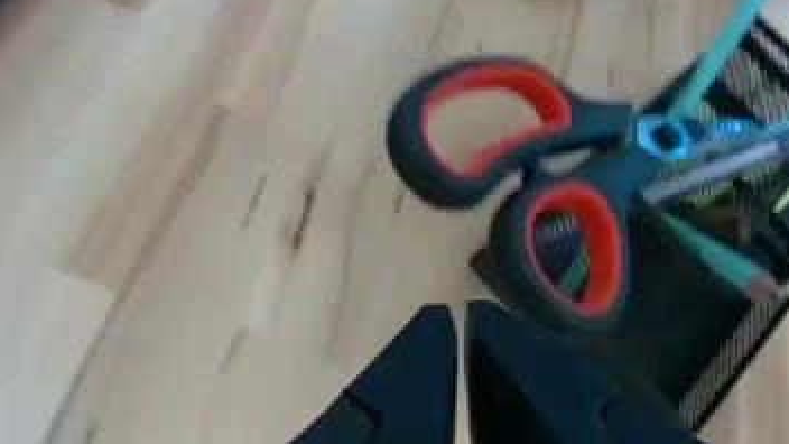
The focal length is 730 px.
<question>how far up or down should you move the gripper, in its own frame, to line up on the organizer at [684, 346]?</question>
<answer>98 mm down</answer>
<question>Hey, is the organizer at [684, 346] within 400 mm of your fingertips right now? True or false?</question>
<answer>True</answer>
